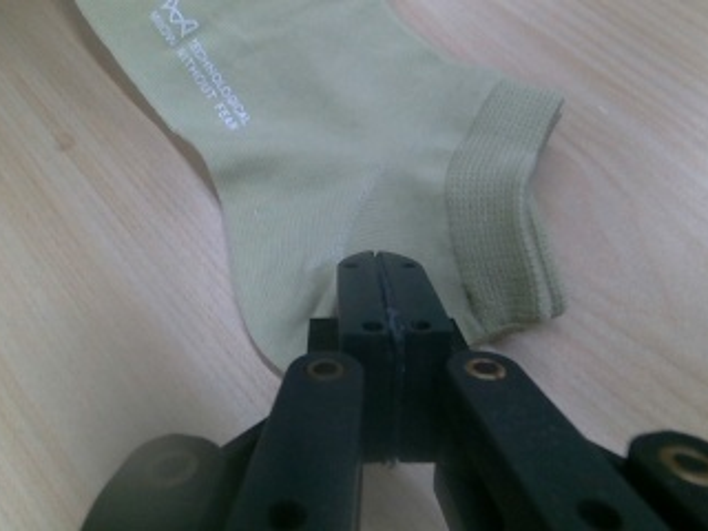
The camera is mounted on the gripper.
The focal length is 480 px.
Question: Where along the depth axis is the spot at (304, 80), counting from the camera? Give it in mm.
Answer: 135 millimeters

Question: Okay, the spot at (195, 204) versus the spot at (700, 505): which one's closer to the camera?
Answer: the spot at (700, 505)

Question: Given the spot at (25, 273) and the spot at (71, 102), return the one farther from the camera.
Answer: the spot at (71, 102)

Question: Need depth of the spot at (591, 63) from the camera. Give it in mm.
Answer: 158 millimeters

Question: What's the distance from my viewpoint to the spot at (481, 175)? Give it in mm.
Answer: 110 millimeters

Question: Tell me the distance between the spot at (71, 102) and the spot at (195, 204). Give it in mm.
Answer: 54 millimeters

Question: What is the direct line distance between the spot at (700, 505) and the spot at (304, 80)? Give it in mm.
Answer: 124 millimeters

